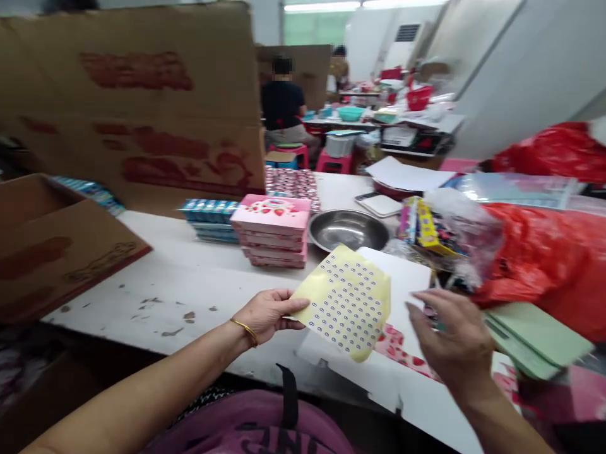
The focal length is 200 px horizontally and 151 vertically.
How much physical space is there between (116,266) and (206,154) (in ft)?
1.923

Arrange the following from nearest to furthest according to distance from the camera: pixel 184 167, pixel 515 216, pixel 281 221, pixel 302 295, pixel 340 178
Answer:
1. pixel 302 295
2. pixel 281 221
3. pixel 515 216
4. pixel 184 167
5. pixel 340 178

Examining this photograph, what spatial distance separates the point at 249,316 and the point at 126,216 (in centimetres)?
95.3

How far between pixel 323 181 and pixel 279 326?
1014 millimetres

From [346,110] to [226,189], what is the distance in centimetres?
235.5

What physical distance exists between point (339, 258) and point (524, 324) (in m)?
0.483

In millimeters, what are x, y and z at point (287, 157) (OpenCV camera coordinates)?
(-139, -774, 1682)

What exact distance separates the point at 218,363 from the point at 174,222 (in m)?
0.771

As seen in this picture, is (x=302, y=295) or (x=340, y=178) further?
(x=340, y=178)

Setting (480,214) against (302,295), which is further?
(480,214)

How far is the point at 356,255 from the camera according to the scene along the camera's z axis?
350 mm

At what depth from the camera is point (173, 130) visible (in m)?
0.509

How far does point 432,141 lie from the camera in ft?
4.125

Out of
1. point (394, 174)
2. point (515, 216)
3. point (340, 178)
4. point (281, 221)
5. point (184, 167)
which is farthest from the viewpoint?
point (340, 178)

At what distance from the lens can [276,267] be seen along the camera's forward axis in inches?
27.01

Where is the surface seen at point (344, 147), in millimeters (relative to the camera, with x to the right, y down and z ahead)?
(364, -959, 1879)

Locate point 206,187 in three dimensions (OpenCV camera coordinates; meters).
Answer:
(-0.353, -0.191, 0.696)

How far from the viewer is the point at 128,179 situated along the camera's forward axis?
2.430 feet

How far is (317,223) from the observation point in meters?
0.720

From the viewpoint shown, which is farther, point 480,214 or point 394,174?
point 394,174

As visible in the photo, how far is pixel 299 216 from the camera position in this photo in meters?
0.507

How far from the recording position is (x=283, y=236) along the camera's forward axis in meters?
0.527

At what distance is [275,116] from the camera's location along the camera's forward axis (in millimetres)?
1973
